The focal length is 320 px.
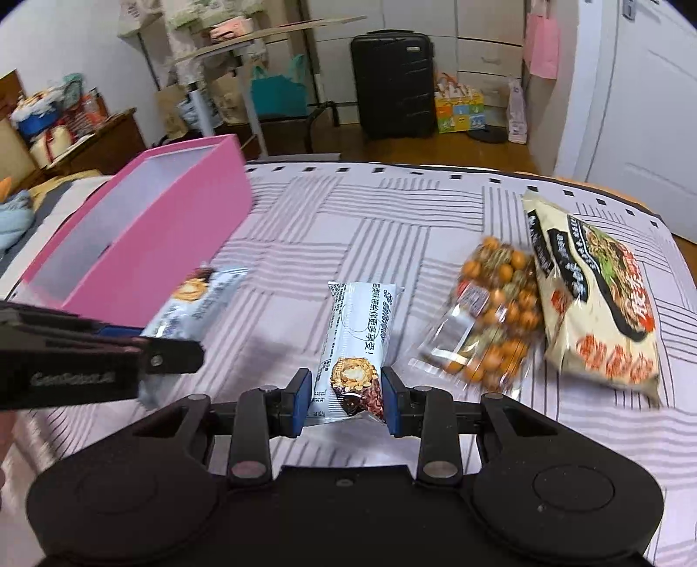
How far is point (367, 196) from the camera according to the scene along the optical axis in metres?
0.400

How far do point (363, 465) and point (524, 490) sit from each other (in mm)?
175

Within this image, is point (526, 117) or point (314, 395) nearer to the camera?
point (314, 395)

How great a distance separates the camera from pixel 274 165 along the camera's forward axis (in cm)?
50.8

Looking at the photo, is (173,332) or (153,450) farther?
(173,332)

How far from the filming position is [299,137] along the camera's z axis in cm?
143.9

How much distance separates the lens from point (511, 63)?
45.06 inches

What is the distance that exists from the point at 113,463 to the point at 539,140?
1627 millimetres

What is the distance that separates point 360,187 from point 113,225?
382mm

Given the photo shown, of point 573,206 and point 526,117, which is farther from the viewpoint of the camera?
point 526,117

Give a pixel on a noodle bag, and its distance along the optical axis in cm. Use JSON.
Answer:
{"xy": [597, 301], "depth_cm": 17.9}

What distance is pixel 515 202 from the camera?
355mm

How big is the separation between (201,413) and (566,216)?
0.296 metres

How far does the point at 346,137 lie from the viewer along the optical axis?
1.507 m

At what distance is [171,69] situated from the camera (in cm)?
132.0

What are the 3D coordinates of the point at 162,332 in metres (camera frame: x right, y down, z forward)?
(-0.099, 0.016, 0.158)

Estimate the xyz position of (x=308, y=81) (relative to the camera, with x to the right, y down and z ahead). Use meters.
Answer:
(-0.178, -1.097, 1.336)

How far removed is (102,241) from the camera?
1.277 ft
